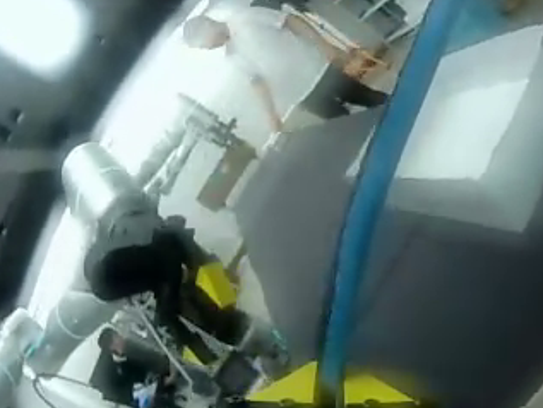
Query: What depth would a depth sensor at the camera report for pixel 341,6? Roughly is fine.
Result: 15 ft
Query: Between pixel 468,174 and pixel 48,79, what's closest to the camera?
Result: pixel 468,174
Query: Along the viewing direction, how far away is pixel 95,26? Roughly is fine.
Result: 11 ft
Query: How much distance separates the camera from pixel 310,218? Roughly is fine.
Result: 3 ft
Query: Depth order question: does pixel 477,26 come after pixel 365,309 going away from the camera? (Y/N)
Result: Y
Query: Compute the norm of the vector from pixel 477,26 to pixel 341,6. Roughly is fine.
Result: 10 ft
